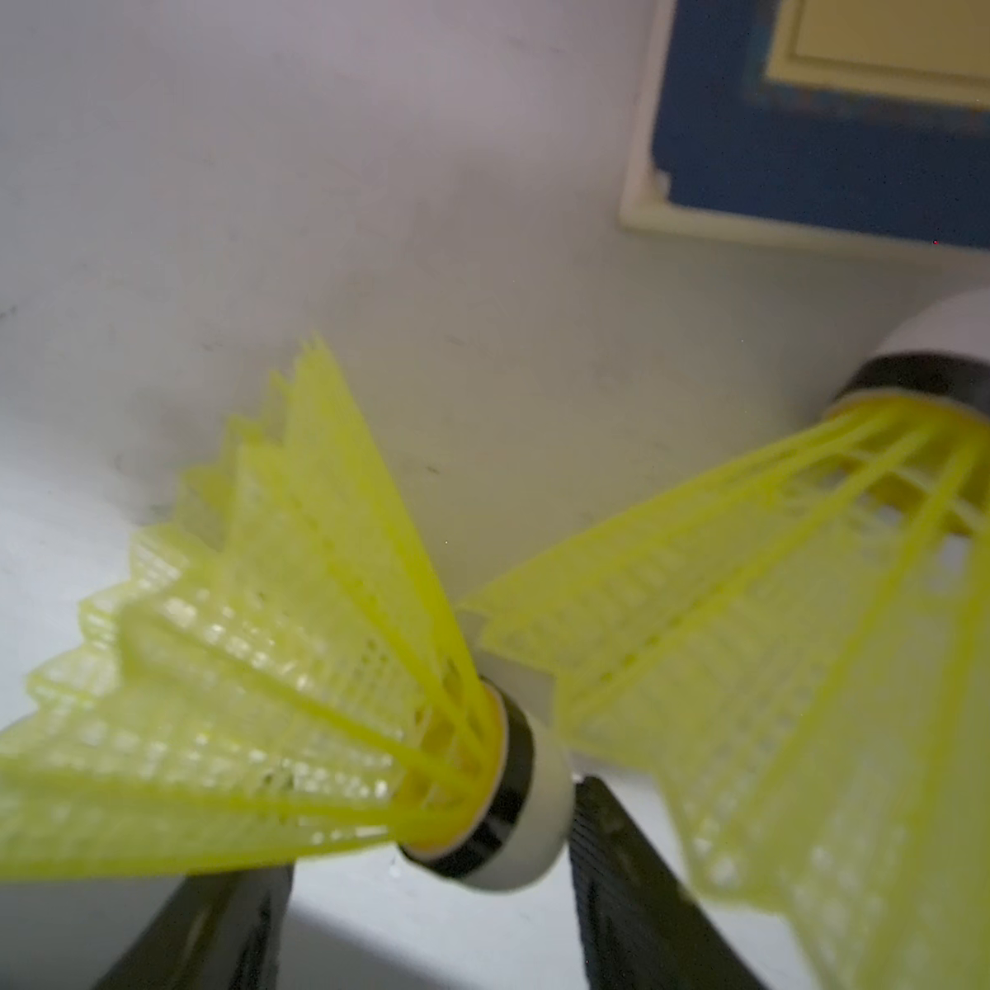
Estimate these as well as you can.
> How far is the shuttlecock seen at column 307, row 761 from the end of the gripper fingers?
Approximately 3.4 centimeters
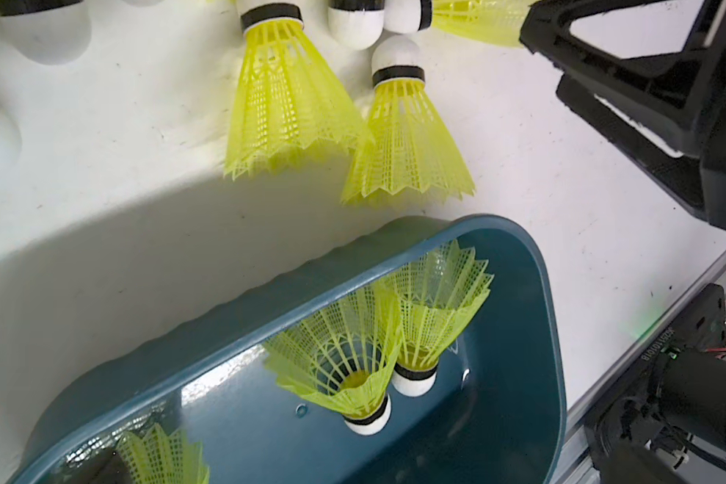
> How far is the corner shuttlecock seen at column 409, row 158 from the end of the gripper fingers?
Approximately 13.9 centimeters
